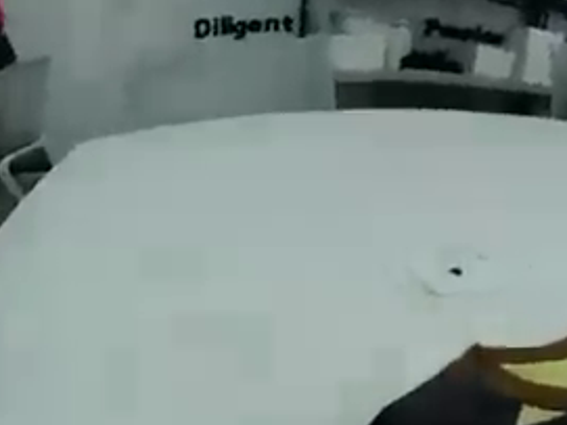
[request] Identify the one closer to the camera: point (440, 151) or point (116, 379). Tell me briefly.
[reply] Going with point (116, 379).
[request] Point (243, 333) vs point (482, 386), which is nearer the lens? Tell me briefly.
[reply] Should be point (482, 386).
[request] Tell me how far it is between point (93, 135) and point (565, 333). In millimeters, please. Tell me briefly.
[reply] That's roughly 2439mm.
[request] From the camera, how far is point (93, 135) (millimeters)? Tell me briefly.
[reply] It's roughly 2268mm from the lens.
